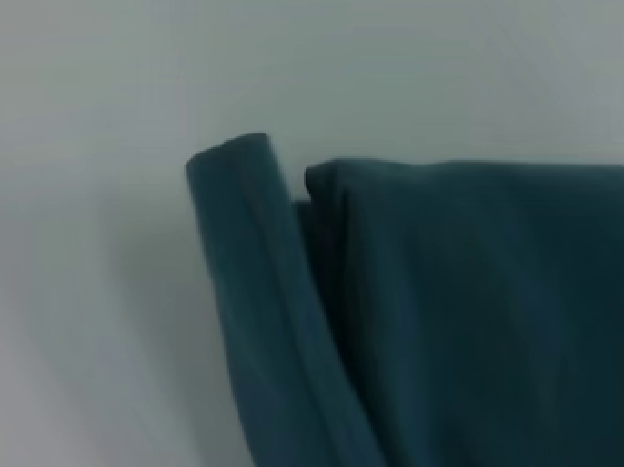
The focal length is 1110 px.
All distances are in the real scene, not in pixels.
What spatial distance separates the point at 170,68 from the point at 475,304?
9.7 cm

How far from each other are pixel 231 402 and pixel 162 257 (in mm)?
36

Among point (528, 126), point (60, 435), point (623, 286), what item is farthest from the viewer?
point (528, 126)

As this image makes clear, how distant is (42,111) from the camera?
0.830ft

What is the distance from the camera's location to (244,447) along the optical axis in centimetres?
22.7

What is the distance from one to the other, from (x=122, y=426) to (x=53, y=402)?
14 mm

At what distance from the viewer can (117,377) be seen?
0.739 feet

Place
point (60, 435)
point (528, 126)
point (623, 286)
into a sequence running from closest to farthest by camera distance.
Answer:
1. point (60, 435)
2. point (623, 286)
3. point (528, 126)

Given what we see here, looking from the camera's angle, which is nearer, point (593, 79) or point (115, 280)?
point (115, 280)

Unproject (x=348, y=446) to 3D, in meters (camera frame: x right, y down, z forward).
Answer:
(0.006, 0.038, 0.203)

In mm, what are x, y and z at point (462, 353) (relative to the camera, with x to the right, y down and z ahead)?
(30, 24, 229)

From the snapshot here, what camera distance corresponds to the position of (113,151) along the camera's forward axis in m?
0.25

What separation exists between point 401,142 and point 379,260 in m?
0.07

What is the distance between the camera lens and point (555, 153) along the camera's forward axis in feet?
1.00

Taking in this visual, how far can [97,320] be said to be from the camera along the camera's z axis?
0.755ft

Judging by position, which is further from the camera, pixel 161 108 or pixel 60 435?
pixel 161 108

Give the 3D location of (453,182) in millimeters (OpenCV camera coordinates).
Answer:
(31, -11, 245)

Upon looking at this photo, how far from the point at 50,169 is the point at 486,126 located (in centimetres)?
12.0

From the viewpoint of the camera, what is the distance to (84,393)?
0.724ft

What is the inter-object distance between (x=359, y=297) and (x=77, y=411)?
61 mm

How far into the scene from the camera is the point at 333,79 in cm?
29.1

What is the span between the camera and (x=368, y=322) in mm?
222
